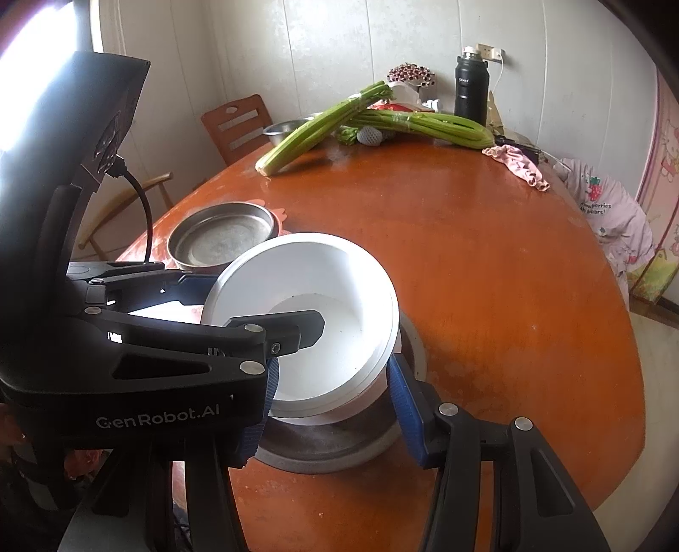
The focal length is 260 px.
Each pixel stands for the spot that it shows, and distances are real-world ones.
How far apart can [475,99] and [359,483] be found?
0.840 metres

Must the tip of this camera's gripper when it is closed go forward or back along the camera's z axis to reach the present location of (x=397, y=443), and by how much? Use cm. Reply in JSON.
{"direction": "forward", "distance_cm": 3.3}

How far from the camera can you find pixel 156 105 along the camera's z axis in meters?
0.771

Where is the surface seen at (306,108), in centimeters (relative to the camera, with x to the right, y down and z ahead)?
(-14.8, -93.8, 110.3)

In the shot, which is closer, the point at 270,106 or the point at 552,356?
the point at 552,356

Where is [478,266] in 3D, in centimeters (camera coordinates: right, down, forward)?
(16.6, -2.8, 26.9)

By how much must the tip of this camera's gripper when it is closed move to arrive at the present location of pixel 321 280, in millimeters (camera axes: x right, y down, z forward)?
(-10, -43, 43)

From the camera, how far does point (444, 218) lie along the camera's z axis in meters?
0.335

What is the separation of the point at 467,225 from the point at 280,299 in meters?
0.279

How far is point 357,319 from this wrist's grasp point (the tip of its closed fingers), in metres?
0.042

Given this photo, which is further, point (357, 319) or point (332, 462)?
point (357, 319)

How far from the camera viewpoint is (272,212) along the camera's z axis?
0.321 metres

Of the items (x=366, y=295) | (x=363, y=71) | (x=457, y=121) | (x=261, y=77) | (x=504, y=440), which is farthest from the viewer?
(x=261, y=77)

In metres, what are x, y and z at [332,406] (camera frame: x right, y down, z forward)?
(-0.001, 0.052, 0.109)

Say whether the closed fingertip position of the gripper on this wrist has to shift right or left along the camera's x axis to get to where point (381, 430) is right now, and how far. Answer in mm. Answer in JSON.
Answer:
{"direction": "right", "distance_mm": 25}

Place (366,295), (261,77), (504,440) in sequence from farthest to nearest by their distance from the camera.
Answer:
1. (261,77)
2. (366,295)
3. (504,440)

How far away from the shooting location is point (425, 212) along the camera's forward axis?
1.150ft

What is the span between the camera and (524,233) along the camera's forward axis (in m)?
0.304

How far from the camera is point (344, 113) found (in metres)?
0.496

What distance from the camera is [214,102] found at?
1.084 meters

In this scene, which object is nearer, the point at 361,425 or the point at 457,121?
the point at 361,425

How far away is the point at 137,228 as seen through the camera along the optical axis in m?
0.898

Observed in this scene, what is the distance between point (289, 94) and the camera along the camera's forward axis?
106.1cm

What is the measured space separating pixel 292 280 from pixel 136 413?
0.449 ft

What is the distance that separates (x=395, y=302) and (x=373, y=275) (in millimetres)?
20

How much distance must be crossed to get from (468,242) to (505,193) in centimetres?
20.3

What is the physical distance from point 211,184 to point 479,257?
22.20 inches
